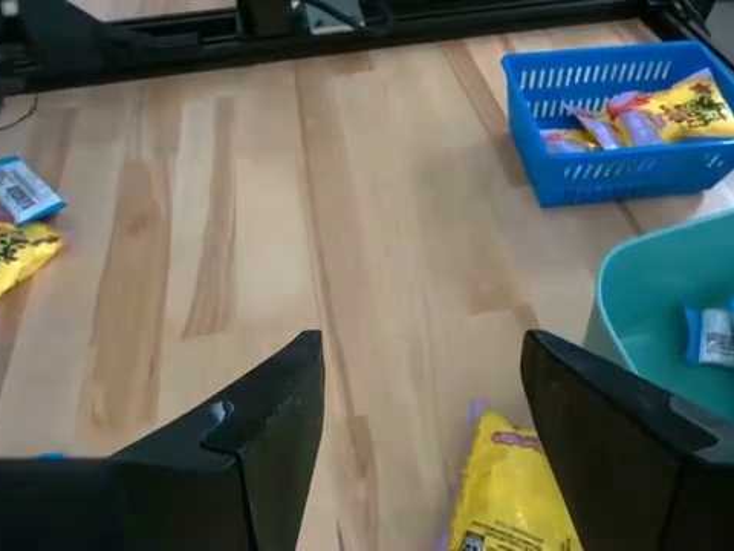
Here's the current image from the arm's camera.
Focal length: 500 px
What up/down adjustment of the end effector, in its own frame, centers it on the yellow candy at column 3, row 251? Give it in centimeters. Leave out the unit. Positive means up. -4.1
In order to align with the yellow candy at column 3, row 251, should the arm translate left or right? left
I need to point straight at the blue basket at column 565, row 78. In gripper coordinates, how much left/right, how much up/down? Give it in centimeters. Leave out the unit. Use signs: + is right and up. 12.1, 6.1
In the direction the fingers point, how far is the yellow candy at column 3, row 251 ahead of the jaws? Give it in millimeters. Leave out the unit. 198
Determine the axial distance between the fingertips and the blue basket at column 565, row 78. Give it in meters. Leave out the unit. 0.306
